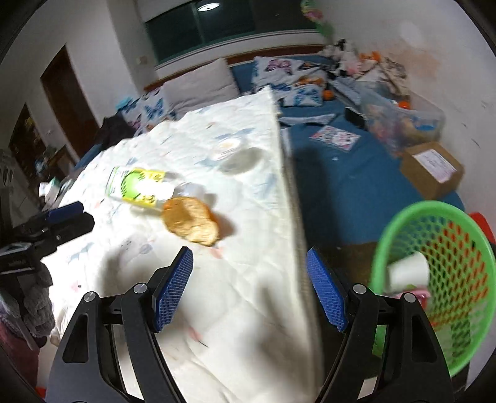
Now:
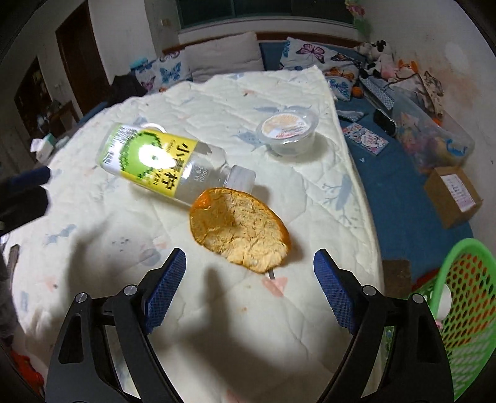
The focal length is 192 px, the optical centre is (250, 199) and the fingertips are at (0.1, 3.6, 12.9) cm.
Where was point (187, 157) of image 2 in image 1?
[160, 182]
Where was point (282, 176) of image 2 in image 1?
[227, 184]
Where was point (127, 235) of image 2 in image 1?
[130, 239]
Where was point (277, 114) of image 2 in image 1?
[223, 141]
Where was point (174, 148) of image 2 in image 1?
[151, 178]
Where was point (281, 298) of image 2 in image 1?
[220, 259]
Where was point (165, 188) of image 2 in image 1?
[149, 203]
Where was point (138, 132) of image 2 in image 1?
[130, 171]
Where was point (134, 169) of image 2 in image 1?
[130, 194]
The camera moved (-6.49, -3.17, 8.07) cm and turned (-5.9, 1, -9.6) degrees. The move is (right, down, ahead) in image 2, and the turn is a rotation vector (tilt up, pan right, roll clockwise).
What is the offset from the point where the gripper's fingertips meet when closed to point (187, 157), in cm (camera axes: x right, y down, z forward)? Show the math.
In image 1: (160, 182)
Lens distortion: too large to triangulate
Estimated depth ≈ 14.3 cm
Right of the camera ≈ -4.9 cm
Down from the camera ≈ -3.3 cm
From the fingertips = (right, down, depth) - fingertips = (-4.9, -3.3, 14.3) - (0.1, 3.6, 12.9) = (-5.0, -6.9, 1.4) cm
If I closed now, would that point be between the fingertips? no
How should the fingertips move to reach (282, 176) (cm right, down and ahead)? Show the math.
In image 1: (227, 184)
Lens distortion: small
Without the rotation = (227, 184) rotated by (5.9, -1, 9.6) degrees = (228, 160)
Parallax in x = 228 - 282 = -54 px
Pixels from centre = 228 - 250 = -22 px
Depth = (focal length × move right - pixels from centre × move ahead) / parallax = (192 × (-6.49) - (-22) × 8.07) / (-54) = (-1246.08 - (-177.54)) / (-54) = -1068.54 / (-54) = 19.8 cm
Right of the camera ≈ 3.4 cm
Down from the camera ≈ -2.5 cm
From the fingertips = (right, down, depth) - fingertips = (3.4, -2.5, 19.8) - (0.1, 3.6, 12.9) = (3.3, -6.1, 6.9) cm
If I closed now, would that point be between the fingertips? no
